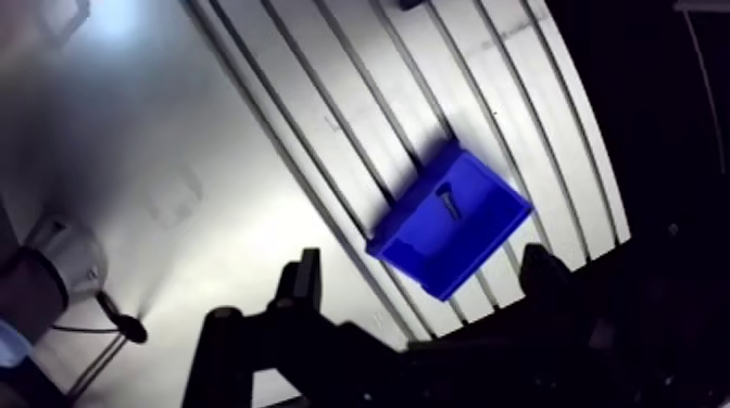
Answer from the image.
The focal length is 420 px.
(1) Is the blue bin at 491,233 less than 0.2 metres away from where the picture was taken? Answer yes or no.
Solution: no
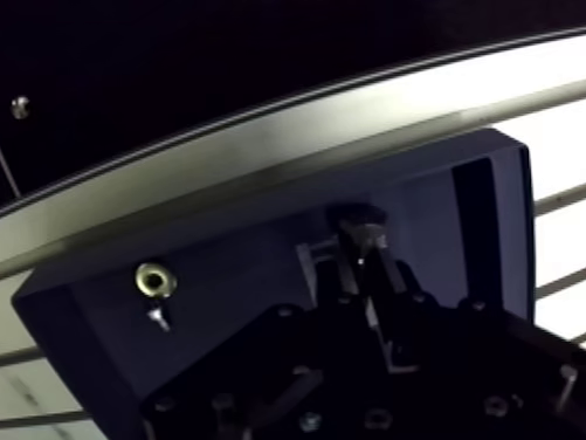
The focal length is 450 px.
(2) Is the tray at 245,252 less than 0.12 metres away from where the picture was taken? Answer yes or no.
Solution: no
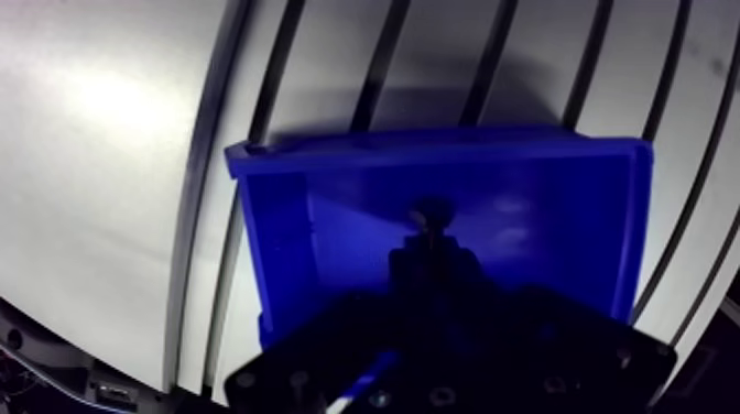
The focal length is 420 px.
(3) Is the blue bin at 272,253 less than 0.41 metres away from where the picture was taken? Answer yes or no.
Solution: yes
